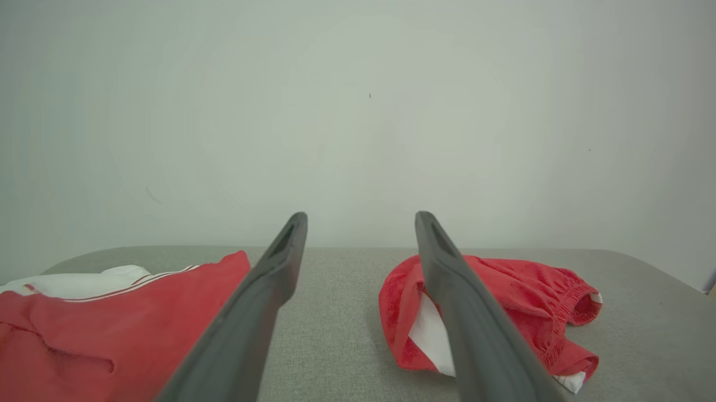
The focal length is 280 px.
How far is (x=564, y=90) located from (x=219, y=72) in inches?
26.92

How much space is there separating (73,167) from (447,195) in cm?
69.9

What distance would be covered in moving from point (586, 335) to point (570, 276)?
0.210 feet

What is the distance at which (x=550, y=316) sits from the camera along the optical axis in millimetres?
211

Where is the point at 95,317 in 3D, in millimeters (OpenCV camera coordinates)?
(-200, 95, 200)

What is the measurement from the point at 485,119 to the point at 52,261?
884 mm

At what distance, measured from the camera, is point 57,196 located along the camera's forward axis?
1.494 ft

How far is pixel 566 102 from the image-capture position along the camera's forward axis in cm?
58.1

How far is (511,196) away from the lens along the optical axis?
0.63m

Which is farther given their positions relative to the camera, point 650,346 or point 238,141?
point 238,141

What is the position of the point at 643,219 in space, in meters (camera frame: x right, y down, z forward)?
(0.799, 0.072, 0.726)

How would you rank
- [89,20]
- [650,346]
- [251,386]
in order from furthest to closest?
[89,20]
[650,346]
[251,386]

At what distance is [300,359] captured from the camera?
0.23 metres

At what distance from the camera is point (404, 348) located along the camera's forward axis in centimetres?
20.4

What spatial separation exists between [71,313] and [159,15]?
1.439 feet

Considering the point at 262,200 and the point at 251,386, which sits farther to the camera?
the point at 262,200

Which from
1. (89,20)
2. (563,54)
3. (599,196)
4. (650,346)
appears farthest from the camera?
(599,196)

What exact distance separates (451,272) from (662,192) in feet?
3.41

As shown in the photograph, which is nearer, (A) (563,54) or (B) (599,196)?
(A) (563,54)

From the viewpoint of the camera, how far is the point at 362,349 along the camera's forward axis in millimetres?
242

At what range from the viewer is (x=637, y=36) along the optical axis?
0.56m

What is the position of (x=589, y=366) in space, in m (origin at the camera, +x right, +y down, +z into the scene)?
(0.203, 0.151, 0.227)

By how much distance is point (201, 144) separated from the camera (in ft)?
1.56
